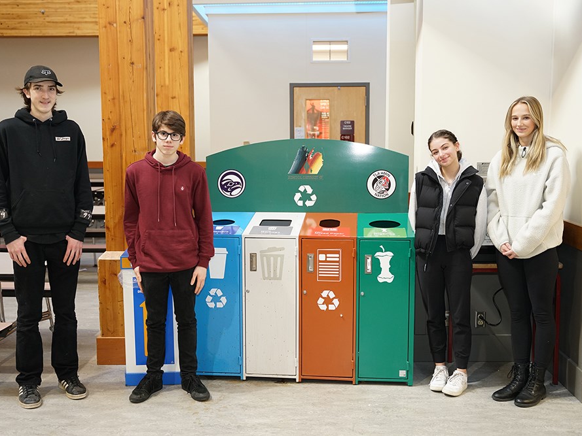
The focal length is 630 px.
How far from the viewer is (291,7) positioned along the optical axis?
9134 mm

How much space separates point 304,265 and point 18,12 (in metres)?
9.40

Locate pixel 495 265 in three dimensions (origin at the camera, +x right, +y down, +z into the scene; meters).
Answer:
(1.23, 0.28, 3.78)

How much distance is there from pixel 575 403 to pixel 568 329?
1.43 ft

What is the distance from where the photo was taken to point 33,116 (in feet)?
10.5

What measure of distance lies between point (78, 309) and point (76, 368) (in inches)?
82.1

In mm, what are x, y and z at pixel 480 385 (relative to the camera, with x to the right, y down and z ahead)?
(1099, 977, 3654)

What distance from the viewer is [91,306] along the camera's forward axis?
5583mm

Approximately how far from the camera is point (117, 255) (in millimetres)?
3997

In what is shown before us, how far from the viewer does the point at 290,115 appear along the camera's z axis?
963 centimetres

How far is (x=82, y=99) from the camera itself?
1207 centimetres

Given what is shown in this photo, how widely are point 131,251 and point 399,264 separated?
147 centimetres

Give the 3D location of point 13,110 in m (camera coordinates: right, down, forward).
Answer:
(-5.45, -2.11, 12.20)

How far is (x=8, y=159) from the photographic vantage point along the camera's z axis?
3136mm

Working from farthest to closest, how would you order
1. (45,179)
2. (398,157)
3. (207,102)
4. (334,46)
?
(207,102), (334,46), (398,157), (45,179)

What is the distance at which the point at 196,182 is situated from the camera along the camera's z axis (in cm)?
331

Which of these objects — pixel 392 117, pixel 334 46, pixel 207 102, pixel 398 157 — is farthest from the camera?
pixel 207 102

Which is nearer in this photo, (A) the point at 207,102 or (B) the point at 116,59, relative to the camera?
(B) the point at 116,59

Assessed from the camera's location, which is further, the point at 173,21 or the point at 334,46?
the point at 334,46

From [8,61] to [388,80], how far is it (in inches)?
376

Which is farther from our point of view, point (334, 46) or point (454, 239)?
point (334, 46)

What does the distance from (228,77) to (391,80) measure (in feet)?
16.2

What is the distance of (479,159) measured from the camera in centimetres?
403
